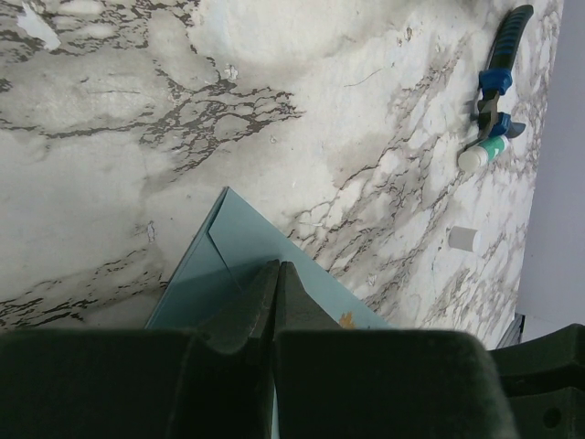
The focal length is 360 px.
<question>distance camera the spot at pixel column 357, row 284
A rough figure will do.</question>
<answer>About 21 centimeters</answer>
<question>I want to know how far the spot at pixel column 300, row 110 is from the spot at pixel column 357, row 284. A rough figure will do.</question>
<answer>About 11 centimeters</answer>
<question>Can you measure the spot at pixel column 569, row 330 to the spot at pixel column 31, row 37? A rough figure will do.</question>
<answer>About 21 centimeters</answer>
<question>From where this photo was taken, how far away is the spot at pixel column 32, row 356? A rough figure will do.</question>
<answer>About 3 centimeters</answer>
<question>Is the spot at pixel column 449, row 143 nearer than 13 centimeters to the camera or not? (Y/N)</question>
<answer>N</answer>
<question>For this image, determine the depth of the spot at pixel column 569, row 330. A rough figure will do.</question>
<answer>About 15 centimeters</answer>
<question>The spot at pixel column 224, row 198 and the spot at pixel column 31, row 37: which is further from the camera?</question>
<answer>The spot at pixel column 224, row 198</answer>
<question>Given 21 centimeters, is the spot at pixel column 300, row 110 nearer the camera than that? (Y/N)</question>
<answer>Y</answer>
